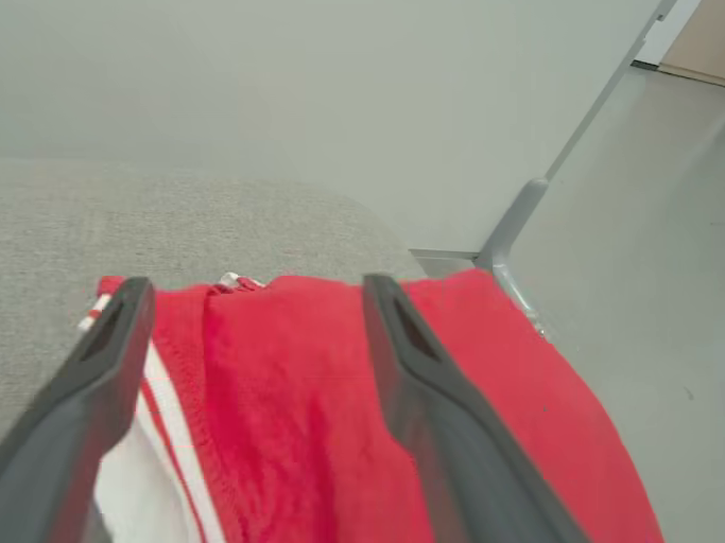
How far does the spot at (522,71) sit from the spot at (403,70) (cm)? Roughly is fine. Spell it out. nineteen centimetres
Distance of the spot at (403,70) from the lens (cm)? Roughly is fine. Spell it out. seventy centimetres
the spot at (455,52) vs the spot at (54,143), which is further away the spot at (455,52)
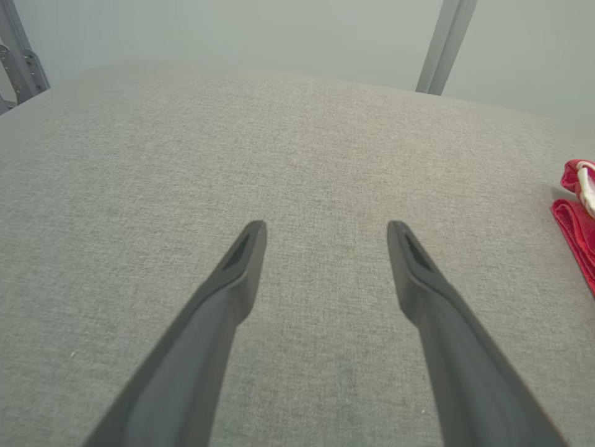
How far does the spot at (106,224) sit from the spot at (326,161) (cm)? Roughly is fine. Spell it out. sixteen centimetres
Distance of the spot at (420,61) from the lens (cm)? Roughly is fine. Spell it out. sixty-six centimetres
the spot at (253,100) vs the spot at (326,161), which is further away the spot at (253,100)
